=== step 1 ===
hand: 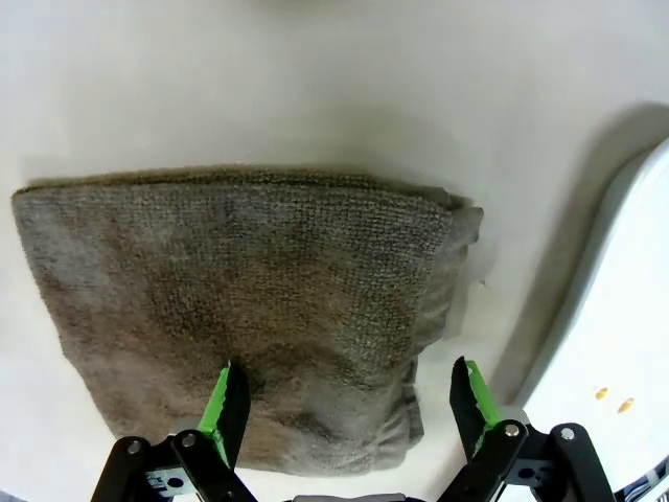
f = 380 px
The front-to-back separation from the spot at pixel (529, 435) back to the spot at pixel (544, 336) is 7.0 cm.
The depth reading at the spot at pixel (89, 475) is 22.5 cm.
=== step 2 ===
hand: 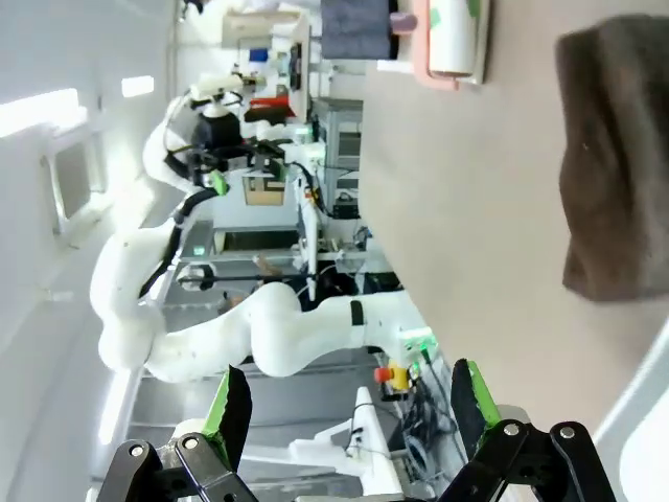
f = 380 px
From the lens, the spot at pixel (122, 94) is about 315.8 cm away.
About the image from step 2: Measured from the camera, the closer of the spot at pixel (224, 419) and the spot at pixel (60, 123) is the spot at pixel (224, 419).
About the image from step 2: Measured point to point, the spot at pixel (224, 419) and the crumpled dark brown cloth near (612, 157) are 23.6 cm apart.
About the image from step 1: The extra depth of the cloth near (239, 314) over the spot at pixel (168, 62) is 3.4 cm.
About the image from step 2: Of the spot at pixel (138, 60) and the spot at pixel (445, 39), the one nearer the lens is the spot at pixel (445, 39).
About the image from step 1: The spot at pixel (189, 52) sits 9.2 cm from the camera.
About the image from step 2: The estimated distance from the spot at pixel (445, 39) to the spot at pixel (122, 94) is 388.6 cm.
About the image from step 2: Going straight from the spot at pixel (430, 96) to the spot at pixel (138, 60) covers 428.1 cm.
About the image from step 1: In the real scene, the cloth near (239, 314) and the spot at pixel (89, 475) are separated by 24.7 cm, point to point.
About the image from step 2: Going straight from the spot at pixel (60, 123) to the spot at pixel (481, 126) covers 279.7 cm.
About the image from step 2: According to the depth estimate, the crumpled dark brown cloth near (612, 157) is 17.7 cm from the camera.
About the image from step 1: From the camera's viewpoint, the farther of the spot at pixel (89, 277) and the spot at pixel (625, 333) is the spot at pixel (625, 333).
